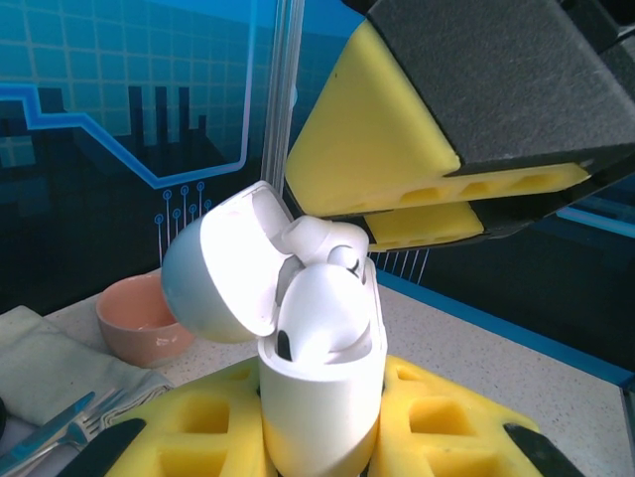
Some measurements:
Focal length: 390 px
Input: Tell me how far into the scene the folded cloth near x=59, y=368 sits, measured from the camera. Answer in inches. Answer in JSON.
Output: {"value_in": 16.3}
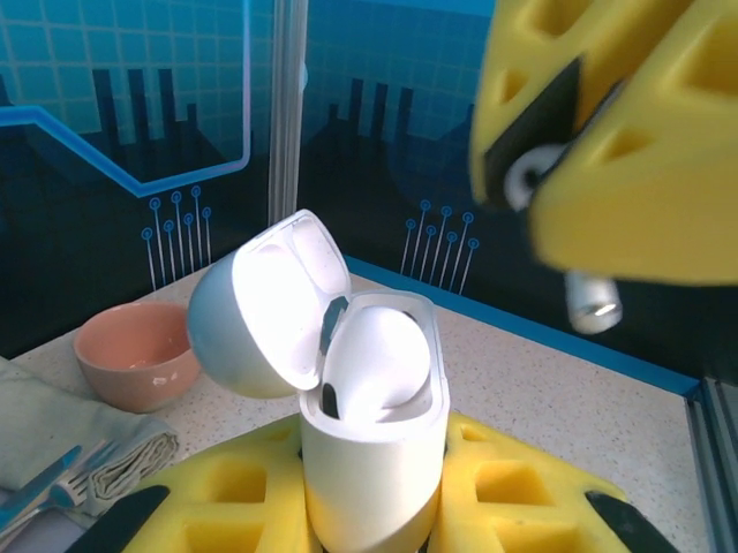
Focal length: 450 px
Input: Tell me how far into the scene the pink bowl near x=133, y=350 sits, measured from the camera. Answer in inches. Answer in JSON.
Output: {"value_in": 19.1}
